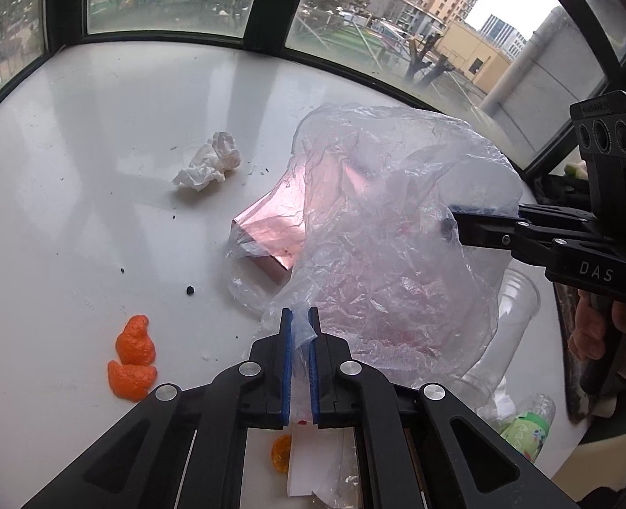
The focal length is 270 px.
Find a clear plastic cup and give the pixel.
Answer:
(508, 314)

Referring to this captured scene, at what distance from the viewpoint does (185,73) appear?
0.311 meters

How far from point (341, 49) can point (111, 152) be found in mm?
453

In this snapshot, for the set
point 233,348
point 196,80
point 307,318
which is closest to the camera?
point 307,318

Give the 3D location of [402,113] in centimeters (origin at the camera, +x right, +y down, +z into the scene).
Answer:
(5.6, -8.6, 14.3)

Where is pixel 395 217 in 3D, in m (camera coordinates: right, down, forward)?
(0.046, -0.020, 0.145)

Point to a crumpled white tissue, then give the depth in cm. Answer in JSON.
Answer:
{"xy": [210, 166], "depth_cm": 21.9}

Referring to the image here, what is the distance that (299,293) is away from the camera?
139mm

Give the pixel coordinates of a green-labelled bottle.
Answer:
(525, 428)

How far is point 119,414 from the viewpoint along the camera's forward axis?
126 mm

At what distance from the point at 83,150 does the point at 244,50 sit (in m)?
0.363

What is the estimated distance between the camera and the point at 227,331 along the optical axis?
0.186m

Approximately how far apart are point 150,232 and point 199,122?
0.156 m

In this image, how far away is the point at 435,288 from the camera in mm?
137

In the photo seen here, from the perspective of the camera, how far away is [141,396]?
139mm

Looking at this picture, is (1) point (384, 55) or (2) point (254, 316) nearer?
(2) point (254, 316)

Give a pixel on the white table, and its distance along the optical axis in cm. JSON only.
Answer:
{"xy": [83, 148], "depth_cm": 20.0}

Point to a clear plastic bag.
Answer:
[389, 236]

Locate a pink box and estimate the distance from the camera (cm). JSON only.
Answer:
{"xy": [271, 231], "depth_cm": 20.2}

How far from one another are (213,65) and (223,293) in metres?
0.382

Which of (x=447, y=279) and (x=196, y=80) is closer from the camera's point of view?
(x=447, y=279)

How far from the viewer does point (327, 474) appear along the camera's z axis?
0.437ft

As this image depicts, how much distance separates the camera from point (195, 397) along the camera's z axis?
6.8 cm
